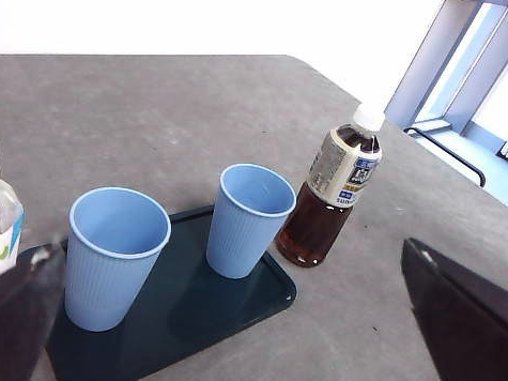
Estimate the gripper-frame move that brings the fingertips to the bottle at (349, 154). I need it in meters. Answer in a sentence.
Move 0.122 m right, 0.127 m down and 0.377 m forward.
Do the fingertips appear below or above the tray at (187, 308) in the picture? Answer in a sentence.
The fingertips appear above the tray at (187, 308) in the picture.
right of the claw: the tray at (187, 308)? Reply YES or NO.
NO
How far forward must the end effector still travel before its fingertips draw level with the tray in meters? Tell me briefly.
0.296 m more.
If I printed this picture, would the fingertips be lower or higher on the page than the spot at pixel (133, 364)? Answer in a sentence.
In the picture, the fingertips appear higher than the spot at pixel (133, 364).
